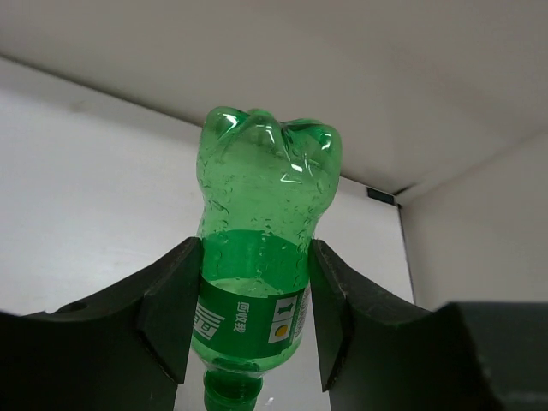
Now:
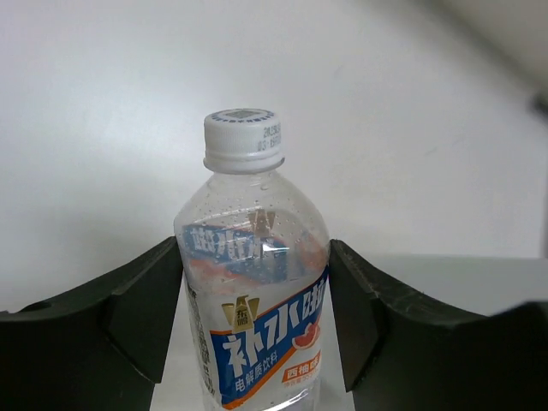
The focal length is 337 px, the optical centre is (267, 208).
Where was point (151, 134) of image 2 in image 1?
[51, 240]
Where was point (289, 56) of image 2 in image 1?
[159, 180]
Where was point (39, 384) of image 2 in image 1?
on the gripper
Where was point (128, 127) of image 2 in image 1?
[35, 237]
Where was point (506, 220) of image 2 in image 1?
[377, 275]
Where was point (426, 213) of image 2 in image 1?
hidden
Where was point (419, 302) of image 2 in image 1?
on the gripper
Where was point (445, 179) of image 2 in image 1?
hidden
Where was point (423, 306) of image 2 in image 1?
on the gripper
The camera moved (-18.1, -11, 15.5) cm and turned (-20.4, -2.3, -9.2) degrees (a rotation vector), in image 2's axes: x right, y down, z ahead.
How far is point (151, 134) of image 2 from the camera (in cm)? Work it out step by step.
Same point in image 1: (51, 240)
Lens distortion: small
With the camera's turn undone = (51, 240) rotated by (20.4, 2.3, 9.2) degrees = (67, 84)
Disparity in x = 67 - 151 = -84 px
Pixels from centre = 67 - 267 = -200 px
Depth = (focal length × move right - pixels from centre × move ahead) / disparity = (337 × (-18.1) - (-200) × 15.5) / (-84) = (-6099.7 - (-3100)) / (-84) = -2999.7 / (-84) = 35.7 cm
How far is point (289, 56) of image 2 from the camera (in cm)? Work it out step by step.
Same point in image 1: (159, 180)
Lens distortion: small
With the camera's turn undone = (159, 180) rotated by (20.4, 2.3, 9.2) degrees = (180, 33)
Disparity in x = 180 - 289 = -109 px
Pixels from centre = 180 - 267 = -87 px
Depth = (focal length × move right - pixels from centre × move ahead) / disparity = (337 × (-18.1) - (-87) × 15.5) / (-109) = (-6099.7 - (-1348.5)) / (-109) = -4751.2 / (-109) = 43.6 cm
